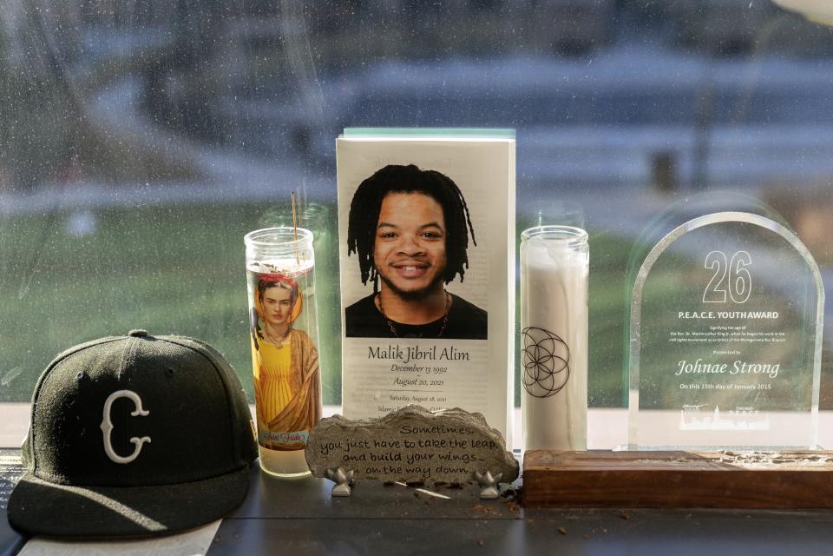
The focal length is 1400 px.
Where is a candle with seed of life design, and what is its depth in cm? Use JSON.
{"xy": [554, 337], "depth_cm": 116.4}
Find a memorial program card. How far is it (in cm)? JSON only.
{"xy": [427, 269], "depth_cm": 121.0}
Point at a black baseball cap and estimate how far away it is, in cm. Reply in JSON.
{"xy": [134, 441], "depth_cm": 111.8}
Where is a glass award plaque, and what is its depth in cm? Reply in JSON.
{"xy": [725, 339], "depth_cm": 118.4}
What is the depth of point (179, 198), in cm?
127.0
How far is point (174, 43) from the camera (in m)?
1.236
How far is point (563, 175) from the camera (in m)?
1.234
